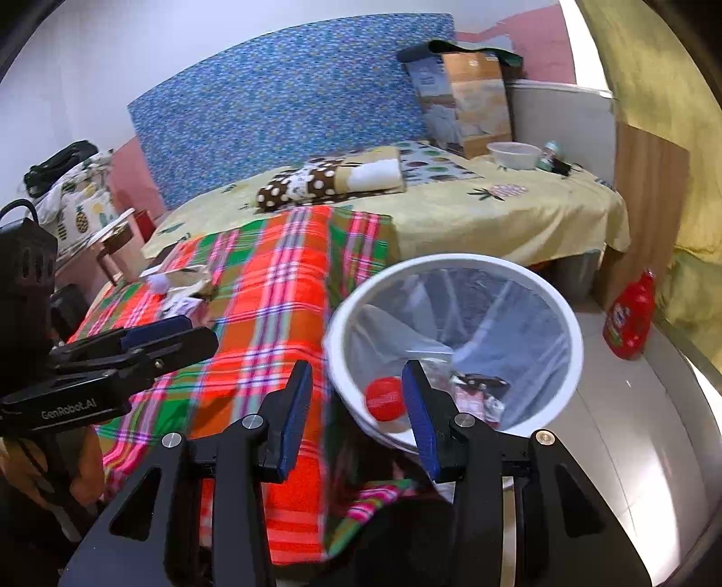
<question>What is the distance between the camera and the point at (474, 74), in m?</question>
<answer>The point at (474, 74) appears at a camera distance of 0.793 meters.</answer>
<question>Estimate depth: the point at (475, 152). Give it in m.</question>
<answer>From the lens, the point at (475, 152) is about 1.021 meters away.</answer>
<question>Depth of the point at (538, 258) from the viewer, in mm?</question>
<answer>The depth of the point at (538, 258) is 635 millimeters.</answer>
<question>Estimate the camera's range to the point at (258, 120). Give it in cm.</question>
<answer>The distance from the camera to the point at (258, 120) is 121.8 centimeters.</answer>
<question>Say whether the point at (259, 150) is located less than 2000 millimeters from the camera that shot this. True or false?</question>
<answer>True.</answer>
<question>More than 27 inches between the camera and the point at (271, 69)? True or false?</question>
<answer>True.</answer>
